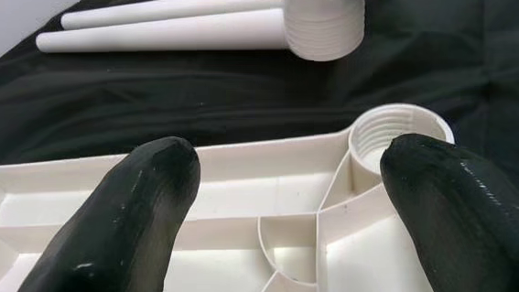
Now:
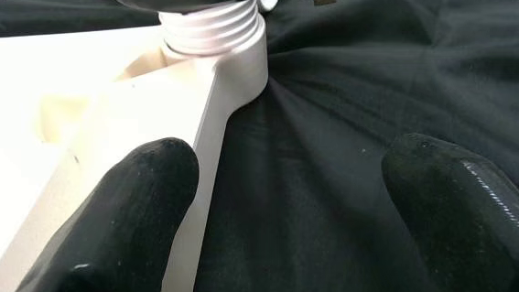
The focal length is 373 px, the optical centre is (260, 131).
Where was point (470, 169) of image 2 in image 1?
on the gripper
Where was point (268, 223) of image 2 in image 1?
hidden
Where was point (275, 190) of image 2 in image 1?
hidden
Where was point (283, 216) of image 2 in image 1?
hidden
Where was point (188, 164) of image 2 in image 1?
on the gripper
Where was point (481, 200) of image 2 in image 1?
on the gripper
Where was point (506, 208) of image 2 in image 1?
on the gripper
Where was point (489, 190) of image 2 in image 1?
on the gripper
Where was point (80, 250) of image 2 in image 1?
on the gripper
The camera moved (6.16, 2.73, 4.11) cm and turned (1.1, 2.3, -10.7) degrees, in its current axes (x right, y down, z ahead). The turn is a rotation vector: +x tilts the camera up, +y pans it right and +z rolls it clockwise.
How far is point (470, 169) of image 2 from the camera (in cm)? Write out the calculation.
In image 1: it moves with the camera, so can't triangulate
Depth by eye ≈ 7.0 cm
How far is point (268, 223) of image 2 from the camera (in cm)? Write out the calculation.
In image 1: hidden, so can't triangulate
Depth by eye ≈ 15.5 cm
